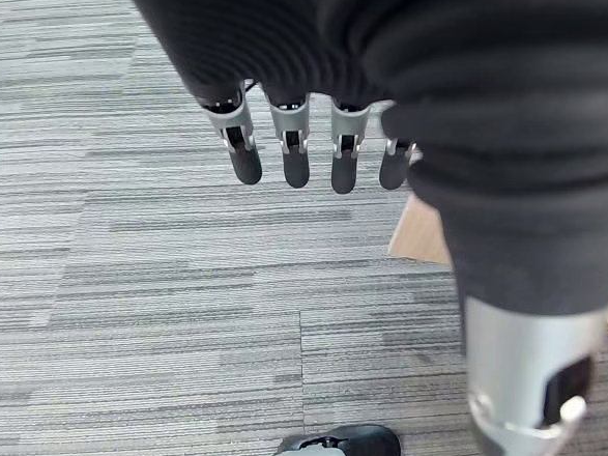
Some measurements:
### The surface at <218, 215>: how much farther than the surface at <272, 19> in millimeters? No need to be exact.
around 514 millimeters

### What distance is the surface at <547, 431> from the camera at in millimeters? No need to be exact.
around 72 millimeters

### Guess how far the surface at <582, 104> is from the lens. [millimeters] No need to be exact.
around 46 millimeters

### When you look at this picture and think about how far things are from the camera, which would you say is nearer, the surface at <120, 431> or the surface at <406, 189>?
the surface at <120, 431>

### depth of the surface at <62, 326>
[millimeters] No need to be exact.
around 488 millimeters

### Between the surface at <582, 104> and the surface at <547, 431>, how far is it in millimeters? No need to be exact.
around 72 millimeters

